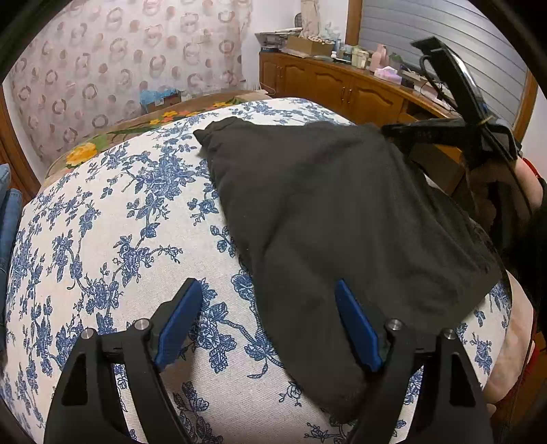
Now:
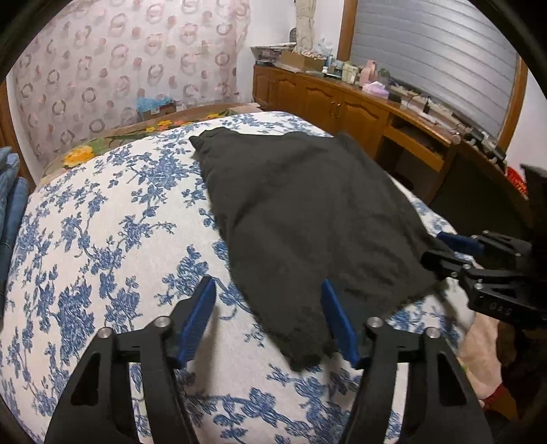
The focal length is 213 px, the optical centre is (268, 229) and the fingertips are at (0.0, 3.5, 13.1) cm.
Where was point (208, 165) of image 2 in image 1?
[219, 167]
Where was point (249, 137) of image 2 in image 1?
[265, 129]
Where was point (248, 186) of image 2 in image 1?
[268, 192]
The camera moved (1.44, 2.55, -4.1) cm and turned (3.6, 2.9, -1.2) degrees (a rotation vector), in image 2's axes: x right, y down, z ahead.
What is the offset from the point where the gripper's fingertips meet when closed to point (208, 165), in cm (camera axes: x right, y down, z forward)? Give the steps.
Match in image 1: (219, 167)
Lens distortion: too large to triangulate
Estimated depth ≈ 21.2 cm
Right of the camera ≈ -6.4 cm
Down from the camera ≈ -6.8 cm
Offset = (right, down, depth) − fingertips = (-6.4, -6.8, 21.2) − (0.0, 3.5, 13.1) = (-6.4, -10.3, 8.1) cm
Between the fingers? no
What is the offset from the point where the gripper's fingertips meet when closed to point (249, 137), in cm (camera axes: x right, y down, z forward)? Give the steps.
Match in image 1: (265, 129)
Lens distortion: small
Without the rotation = (265, 129) rotated by (-3.6, -2.9, 1.2) degrees = (256, 145)
Parallax in y = 145 − 137 = 8 px, too small to triangulate
Estimated depth ≈ 26.3 cm
Right of the camera ≈ -2.5 cm
Down from the camera ≈ -12.3 cm
Offset = (right, down, depth) − fingertips = (-2.5, -12.3, 26.3) − (0.0, 3.5, 13.1) = (-2.5, -15.8, 13.2) cm
Between the fingers? no
